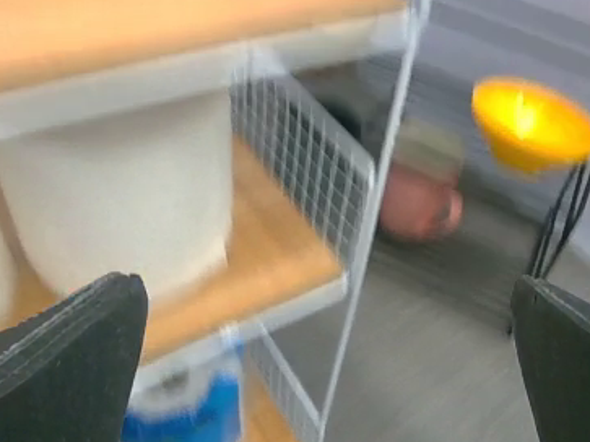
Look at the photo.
[request] If the camera swivels sideways, in which direction, right or left, is the white roll at x=122, y=192 lost before it is ever centred?
[reply] right
[request] If this photo were mirrored left to right, would the yellow bowl at x=533, y=129 end up on the right half?
[reply] no
